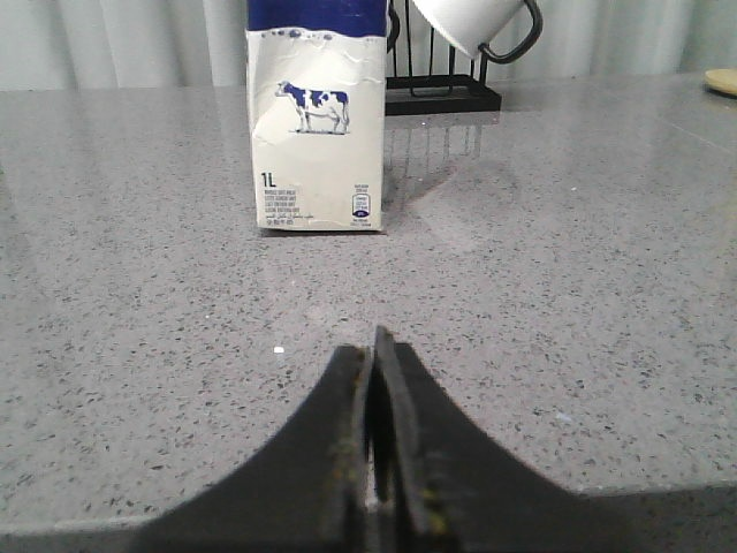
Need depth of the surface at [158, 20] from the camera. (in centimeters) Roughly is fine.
69 centimeters.
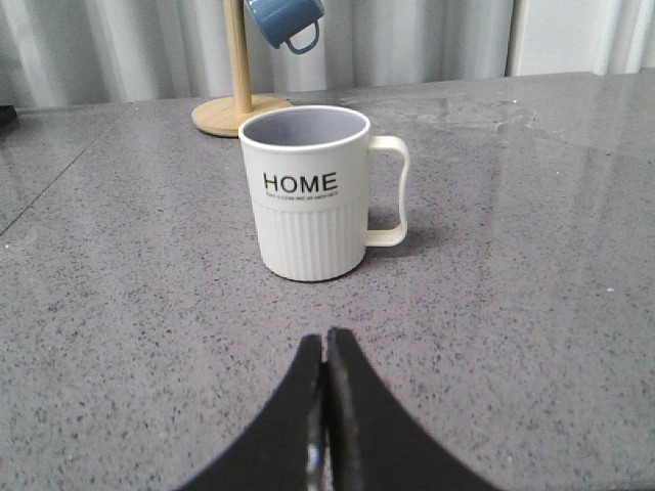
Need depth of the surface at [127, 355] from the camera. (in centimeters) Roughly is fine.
29 centimeters.
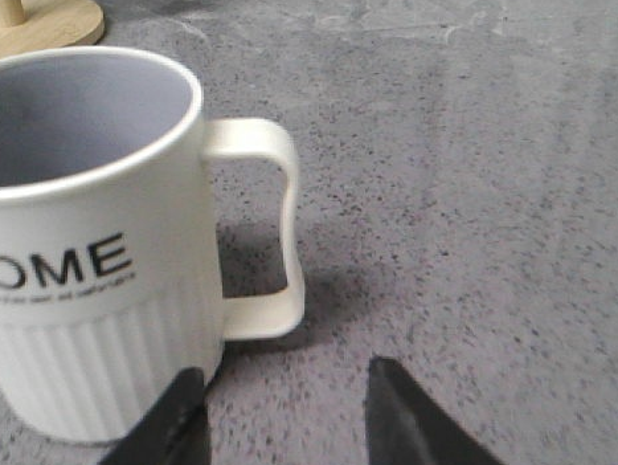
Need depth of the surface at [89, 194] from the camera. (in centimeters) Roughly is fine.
14 centimeters.
